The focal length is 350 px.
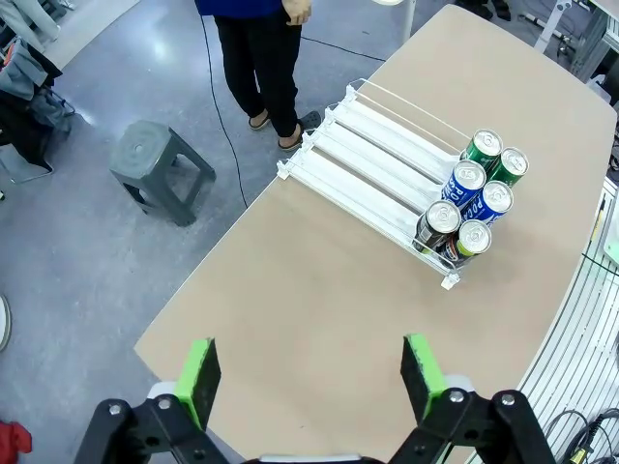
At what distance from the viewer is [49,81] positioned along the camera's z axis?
153.2cm

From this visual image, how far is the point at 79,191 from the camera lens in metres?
1.760

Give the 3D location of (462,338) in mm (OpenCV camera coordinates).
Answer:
(252, 158, 550)

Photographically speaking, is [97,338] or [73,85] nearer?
[97,338]

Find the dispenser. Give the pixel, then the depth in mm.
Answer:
(372, 169), 642 mm

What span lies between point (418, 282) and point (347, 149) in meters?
0.287

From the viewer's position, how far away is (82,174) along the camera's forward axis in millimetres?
1792

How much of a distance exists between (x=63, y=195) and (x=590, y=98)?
8.452 ft

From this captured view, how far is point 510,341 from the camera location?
0.539m

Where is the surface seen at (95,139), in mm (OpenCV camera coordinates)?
(-1420, -689, 1857)

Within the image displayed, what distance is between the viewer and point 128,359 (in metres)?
1.470

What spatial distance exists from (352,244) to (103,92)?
92.35 inches

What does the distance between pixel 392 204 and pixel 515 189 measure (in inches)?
10.39

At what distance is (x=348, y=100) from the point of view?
0.687 metres

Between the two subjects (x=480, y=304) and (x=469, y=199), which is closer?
(x=469, y=199)

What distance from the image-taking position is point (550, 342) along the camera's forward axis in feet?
2.155

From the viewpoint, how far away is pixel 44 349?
4.938ft

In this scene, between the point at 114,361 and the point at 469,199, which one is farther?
the point at 114,361

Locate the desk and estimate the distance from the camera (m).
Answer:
(319, 330), 0.571 m
